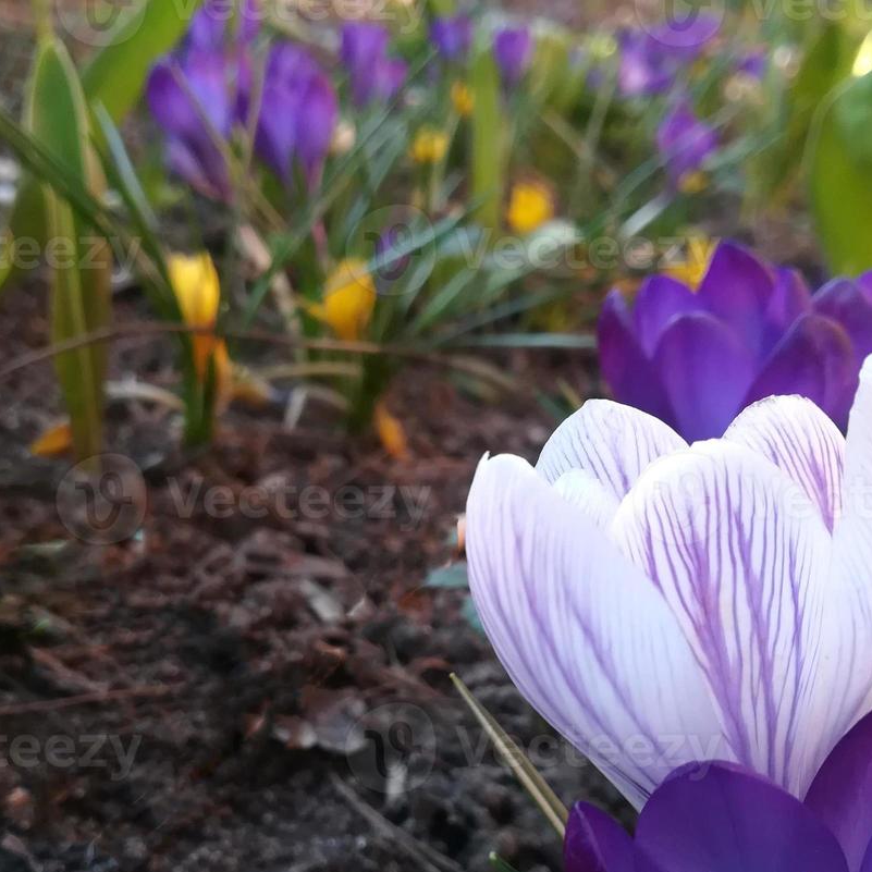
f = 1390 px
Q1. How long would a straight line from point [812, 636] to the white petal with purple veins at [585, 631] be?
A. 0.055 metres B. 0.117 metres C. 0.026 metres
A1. C. 0.026 metres

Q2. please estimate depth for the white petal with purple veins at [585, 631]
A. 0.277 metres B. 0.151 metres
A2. B. 0.151 metres

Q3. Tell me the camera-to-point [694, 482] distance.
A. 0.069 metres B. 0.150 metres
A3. B. 0.150 metres

